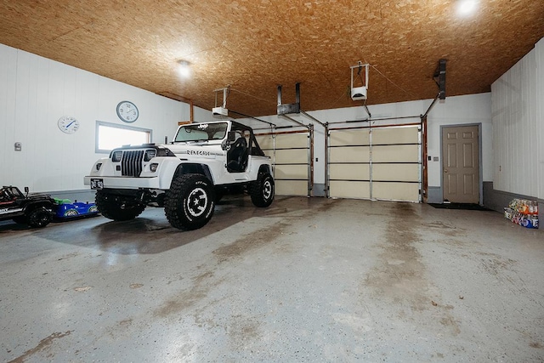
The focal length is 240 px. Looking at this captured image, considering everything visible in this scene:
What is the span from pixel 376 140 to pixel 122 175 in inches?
299

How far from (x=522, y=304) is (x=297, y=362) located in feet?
5.90

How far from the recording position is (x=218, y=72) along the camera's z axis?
5.61m

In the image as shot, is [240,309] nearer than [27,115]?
Yes

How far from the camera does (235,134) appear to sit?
17.6 feet

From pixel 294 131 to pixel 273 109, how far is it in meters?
1.21

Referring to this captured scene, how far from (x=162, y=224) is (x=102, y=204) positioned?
1.12 meters

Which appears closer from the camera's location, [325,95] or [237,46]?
[237,46]

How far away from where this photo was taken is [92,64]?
17.1 feet

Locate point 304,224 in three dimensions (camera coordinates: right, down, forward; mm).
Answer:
(616, 800, 4445)

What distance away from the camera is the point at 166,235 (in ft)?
12.0

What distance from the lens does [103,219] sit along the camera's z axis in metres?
4.82

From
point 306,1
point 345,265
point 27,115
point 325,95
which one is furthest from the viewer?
point 325,95

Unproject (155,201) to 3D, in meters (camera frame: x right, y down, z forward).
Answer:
(-1.81, 0.30, 3.68)

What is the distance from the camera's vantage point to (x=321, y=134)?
9.08m

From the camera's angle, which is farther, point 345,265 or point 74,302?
point 345,265

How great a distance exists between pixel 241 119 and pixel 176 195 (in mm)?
7792

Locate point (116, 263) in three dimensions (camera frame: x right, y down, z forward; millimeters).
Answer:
(-1670, 888, 2543)

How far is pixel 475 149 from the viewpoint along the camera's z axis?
23.3ft

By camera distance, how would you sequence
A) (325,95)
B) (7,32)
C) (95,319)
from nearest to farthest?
1. (95,319)
2. (7,32)
3. (325,95)

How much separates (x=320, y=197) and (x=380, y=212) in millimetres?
3354

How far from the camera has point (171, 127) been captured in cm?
785

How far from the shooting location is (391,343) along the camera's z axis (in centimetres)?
135
